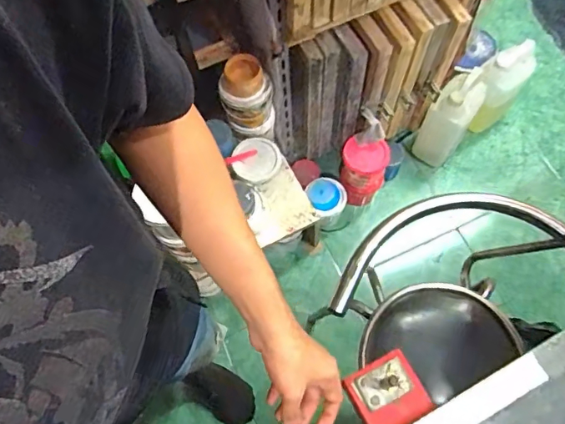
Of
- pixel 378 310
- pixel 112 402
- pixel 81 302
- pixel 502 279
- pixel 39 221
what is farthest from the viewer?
pixel 502 279

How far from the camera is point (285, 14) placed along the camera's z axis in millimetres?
942

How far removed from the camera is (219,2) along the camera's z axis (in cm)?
111.2

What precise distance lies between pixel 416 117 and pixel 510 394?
1.078 meters

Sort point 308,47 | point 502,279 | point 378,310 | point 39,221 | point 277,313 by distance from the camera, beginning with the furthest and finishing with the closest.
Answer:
point 502,279, point 308,47, point 378,310, point 277,313, point 39,221

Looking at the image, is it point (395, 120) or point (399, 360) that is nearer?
point (399, 360)

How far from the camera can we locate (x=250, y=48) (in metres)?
1.173

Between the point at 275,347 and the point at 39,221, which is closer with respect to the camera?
the point at 39,221

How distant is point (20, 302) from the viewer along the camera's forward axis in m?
0.217

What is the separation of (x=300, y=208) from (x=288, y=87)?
0.350 metres

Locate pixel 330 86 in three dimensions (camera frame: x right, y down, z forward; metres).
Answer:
(0.128, -0.332, 1.244)

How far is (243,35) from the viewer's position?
1.157 metres

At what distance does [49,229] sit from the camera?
0.217 m

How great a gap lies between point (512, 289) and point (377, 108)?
2.542 feet

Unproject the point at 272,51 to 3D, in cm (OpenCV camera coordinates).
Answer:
(-2.3, -38.3, 112.8)

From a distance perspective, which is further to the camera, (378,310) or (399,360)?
(378,310)

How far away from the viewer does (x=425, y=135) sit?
58.92 inches

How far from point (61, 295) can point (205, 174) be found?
8.06 inches

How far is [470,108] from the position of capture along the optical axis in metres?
1.366

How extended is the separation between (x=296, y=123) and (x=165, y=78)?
105.7 cm

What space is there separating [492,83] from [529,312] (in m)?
0.745

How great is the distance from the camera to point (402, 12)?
1142 millimetres

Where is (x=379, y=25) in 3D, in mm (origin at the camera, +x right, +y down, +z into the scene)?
(235, -452, 1138)
